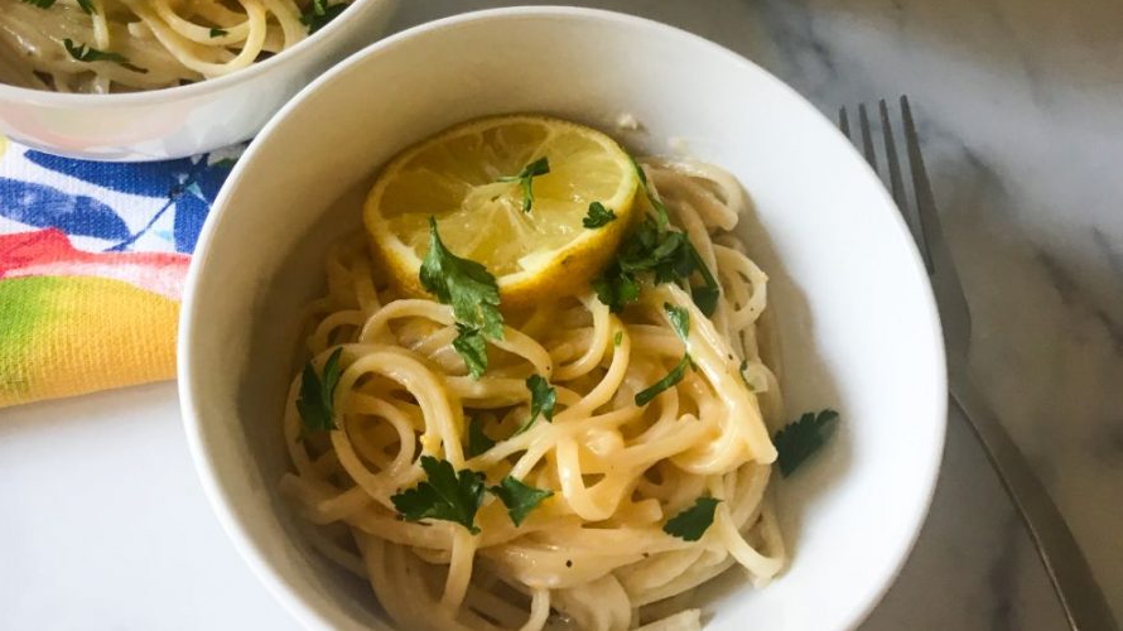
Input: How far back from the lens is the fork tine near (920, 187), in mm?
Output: 366
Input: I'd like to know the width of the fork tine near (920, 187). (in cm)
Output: 0.3
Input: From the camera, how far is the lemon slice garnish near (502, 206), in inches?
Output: 13.5
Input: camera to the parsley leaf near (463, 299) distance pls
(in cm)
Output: 33.0
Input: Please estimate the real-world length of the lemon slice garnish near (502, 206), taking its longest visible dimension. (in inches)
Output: 2.3
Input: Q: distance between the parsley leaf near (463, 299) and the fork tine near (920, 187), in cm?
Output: 11.1
